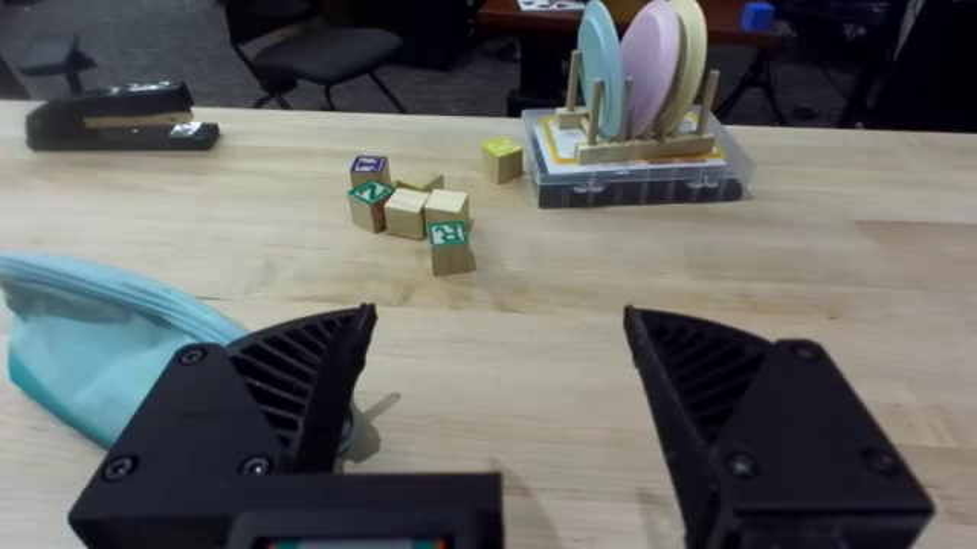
Edge to edge, the black stapler spans 66 millimetres.
The span of the black stapler along its longest direction is 161 millimetres.
